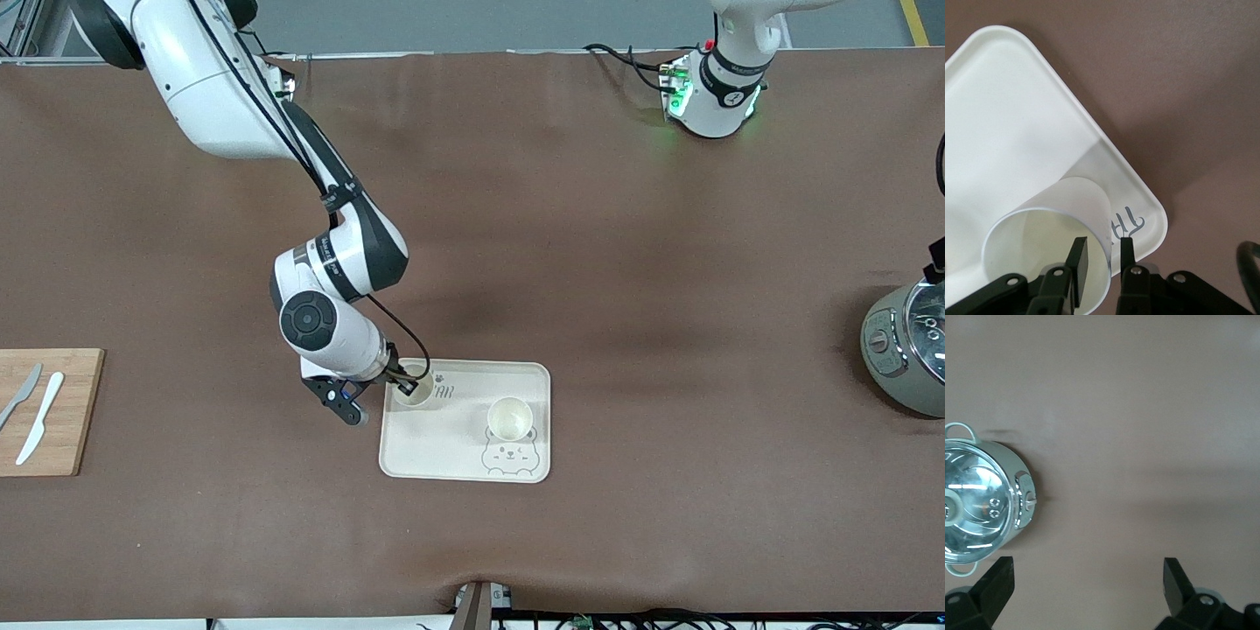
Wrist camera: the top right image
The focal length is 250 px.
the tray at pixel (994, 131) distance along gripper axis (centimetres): 5.7
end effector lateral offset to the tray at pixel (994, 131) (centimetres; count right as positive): -9.3
